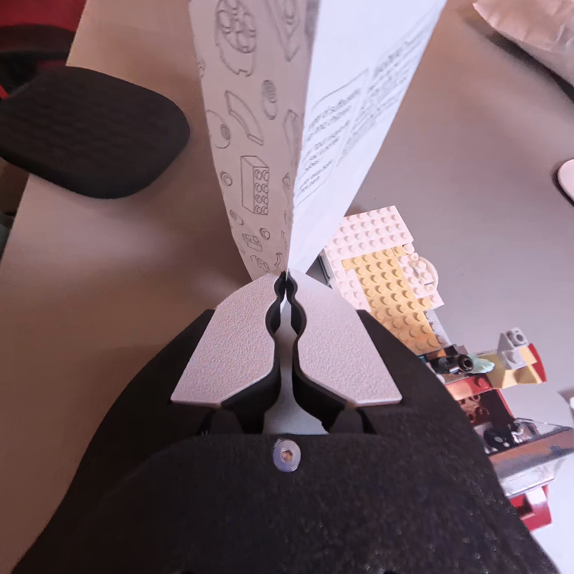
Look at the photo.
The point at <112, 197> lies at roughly 20.9 centimeters from the camera.
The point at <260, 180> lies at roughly 9.2 centimeters from the camera.
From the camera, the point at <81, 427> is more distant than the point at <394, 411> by 8.5 centimeters.
